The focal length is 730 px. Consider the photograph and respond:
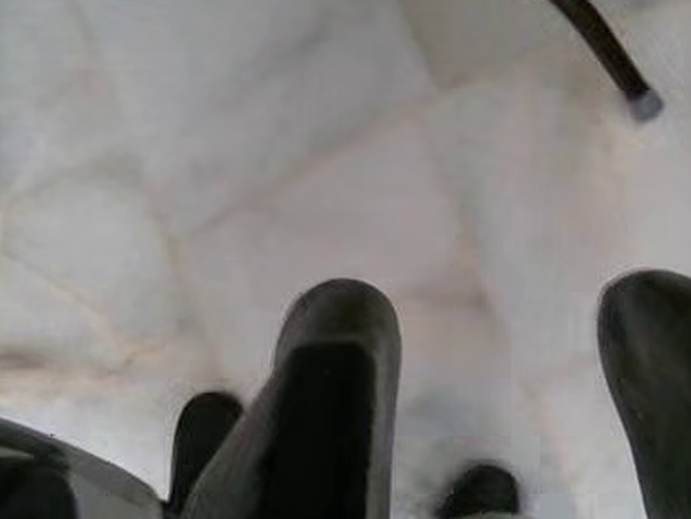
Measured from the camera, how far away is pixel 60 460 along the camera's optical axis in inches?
13.80

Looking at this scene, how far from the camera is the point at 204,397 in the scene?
2.143ft

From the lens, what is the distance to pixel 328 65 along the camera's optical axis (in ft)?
2.217

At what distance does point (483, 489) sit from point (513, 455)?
39 mm

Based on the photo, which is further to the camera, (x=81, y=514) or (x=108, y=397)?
(x=108, y=397)

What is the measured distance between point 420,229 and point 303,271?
110 millimetres

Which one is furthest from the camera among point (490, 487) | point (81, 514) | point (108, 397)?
point (108, 397)

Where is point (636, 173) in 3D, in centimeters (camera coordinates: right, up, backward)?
(25.3, 7.4, -62.3)

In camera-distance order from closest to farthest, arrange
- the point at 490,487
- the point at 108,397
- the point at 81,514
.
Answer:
1. the point at 81,514
2. the point at 490,487
3. the point at 108,397

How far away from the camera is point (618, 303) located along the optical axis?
97mm

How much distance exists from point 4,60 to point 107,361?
0.304 meters

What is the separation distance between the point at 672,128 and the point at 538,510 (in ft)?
1.143

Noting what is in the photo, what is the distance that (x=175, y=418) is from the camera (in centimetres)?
66.0

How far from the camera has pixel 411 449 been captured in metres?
0.622

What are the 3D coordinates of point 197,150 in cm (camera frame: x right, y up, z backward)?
(-13.4, 9.9, -68.4)

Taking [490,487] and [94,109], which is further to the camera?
[94,109]

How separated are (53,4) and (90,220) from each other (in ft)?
0.697

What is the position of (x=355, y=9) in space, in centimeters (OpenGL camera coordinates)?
(1.0, 22.8, -67.9)

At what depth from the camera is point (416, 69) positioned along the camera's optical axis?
0.664 metres

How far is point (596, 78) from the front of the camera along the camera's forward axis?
25.15 inches

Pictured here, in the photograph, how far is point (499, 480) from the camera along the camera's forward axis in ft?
1.979

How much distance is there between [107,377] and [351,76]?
1.149 feet
